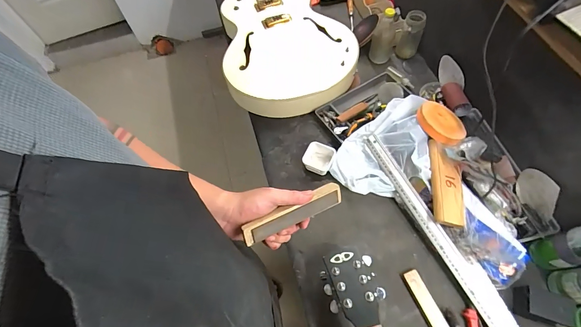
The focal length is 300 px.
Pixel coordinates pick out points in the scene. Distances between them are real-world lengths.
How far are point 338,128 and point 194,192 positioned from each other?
0.551 m

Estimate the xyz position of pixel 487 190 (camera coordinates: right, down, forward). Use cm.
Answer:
(45.2, 6.1, 69.4)

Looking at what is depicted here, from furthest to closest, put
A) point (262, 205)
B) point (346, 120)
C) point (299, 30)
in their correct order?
point (299, 30) → point (346, 120) → point (262, 205)

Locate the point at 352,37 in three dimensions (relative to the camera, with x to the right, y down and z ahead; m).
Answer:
(0.187, -0.375, 0.902)

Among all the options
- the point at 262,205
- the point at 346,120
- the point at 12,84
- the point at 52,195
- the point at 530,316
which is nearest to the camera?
the point at 52,195

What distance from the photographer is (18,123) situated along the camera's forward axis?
0.656ft

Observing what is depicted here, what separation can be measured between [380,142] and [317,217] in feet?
0.819

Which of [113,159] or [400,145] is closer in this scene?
[113,159]

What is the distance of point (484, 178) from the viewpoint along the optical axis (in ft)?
2.221

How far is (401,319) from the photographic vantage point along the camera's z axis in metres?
0.640

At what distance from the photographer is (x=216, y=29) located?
6.894 feet

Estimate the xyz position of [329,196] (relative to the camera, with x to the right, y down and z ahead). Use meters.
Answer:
(0.067, 0.055, 0.519)

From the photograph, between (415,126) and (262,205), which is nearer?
(262,205)

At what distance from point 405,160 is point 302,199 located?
356 millimetres

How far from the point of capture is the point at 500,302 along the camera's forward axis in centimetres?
62.7

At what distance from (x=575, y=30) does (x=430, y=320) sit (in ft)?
1.853

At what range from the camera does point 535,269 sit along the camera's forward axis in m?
0.624

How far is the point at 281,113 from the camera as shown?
2.896 feet

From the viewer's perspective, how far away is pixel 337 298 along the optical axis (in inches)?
23.56

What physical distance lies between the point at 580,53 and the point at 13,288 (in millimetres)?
662

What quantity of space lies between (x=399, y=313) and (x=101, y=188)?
2.074 ft

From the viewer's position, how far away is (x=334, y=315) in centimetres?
59.6

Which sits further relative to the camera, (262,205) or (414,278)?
(414,278)
